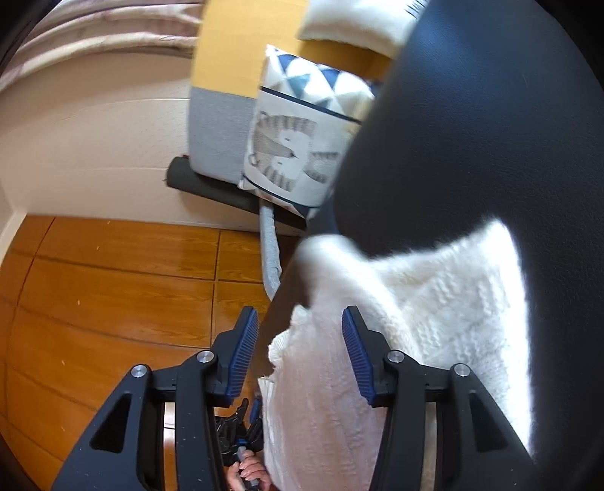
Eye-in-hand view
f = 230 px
- the depth at the surface at (x=219, y=206)?
- Approximately 51.1 inches.
- Is the surface at (x=232, y=146) nearer the camera than the surface at (x=242, y=333) is?
- Nope.
- nearer the camera? the surface at (x=174, y=81) or the surface at (x=347, y=113)
- The surface at (x=347, y=113).
- From the camera's point of view, how much farther is the surface at (x=120, y=253) than the surface at (x=364, y=239)?
- Approximately 34.7 inches.
- Taking depth into account, what's the distance between the surface at (x=219, y=206) and the surface at (x=120, y=253)?
- Approximately 27.1 inches.
- Say how far the surface at (x=232, y=146) is from the surface at (x=347, y=113).
- Approximately 17.3 inches.
